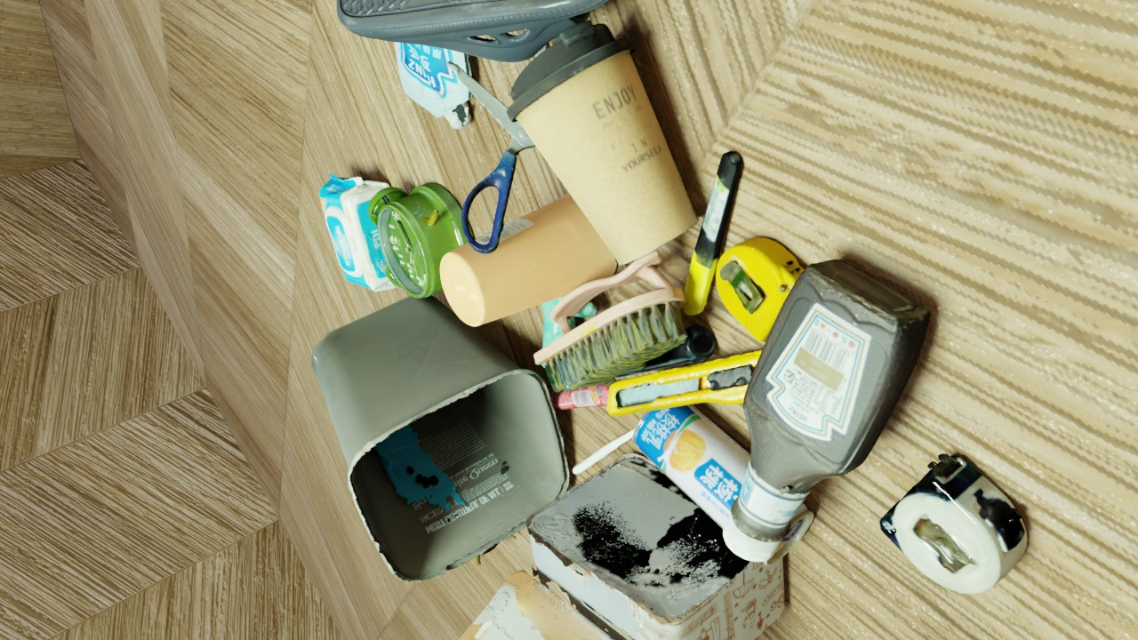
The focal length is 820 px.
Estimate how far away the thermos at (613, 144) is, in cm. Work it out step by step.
Opposite edges: (544, 49), (680, 236)
Real size across the view ~ 15.2 cm
Size in the image = sqrt((680 - 544)**2 + (236 - 49)**2) = 231 px
Depth = focal length * real size / size in the image = 820 * 15.2 / 231 = 54.0 cm
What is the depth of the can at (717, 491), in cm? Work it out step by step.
Opposite edges: (647, 413), (790, 550)
Real size across the view ~ 14.5 cm
Size in the image = sqrt((790 - 647)**2 + (550 - 413)**2) = 198 px
Depth = focal length * real size / size in the image = 820 * 14.5 / 198 = 60.1 cm
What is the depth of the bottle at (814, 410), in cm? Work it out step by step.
Opposite edges: (879, 279), (739, 557)
Real size across the view ~ 18.5 cm
Size in the image = sqrt((879 - 739)**2 + (557 - 279)**2) = 311 px
Depth = focal length * real size / size in the image = 820 * 18.5 / 311 = 48.8 cm
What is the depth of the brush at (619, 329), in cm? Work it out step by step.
Opposite edges: (535, 363), (683, 296)
Real size across the view ~ 11.9 cm
Size in the image = sqrt((683 - 535)**2 + (363 - 296)**2) = 162 px
Depth = focal length * real size / size in the image = 820 * 11.9 / 162 = 60.2 cm
